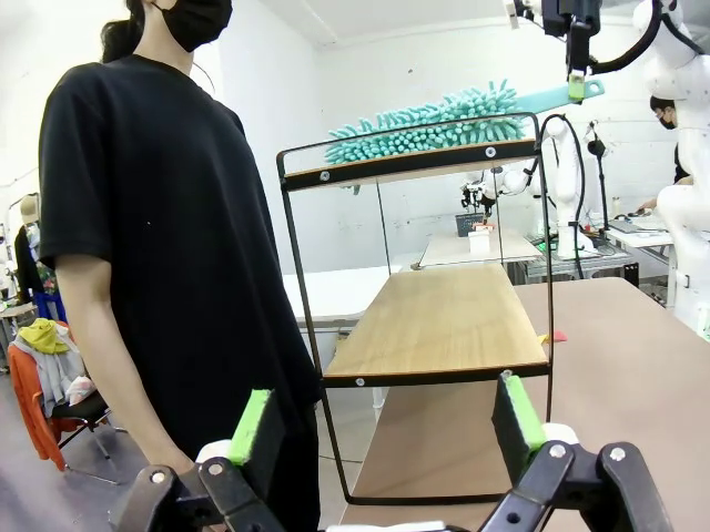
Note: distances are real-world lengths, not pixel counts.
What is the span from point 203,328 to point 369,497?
0.926ft

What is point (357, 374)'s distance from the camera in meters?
0.343

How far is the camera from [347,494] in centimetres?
39.9

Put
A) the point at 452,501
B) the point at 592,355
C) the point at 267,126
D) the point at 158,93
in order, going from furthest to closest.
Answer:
the point at 267,126 → the point at 592,355 → the point at 158,93 → the point at 452,501

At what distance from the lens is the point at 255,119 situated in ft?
6.916

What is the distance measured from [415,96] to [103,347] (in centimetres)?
329.2

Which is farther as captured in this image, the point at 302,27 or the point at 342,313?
the point at 302,27

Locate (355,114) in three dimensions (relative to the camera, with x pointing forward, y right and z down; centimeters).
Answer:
(324.9, -6.8, -148.7)

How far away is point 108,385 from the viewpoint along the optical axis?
0.391m

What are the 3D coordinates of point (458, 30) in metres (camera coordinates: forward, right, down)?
(2.903, 0.821, -2.210)

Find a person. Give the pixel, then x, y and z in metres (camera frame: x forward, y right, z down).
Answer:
[166,221], at (0.436, -0.235, -0.078)

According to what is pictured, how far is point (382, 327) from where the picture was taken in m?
0.445

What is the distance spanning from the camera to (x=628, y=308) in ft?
2.478

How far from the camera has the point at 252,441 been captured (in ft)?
0.343

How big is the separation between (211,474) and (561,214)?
2106mm

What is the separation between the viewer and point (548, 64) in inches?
111.59

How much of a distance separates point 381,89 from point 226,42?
5.583ft

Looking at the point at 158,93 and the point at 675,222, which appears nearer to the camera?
the point at 158,93
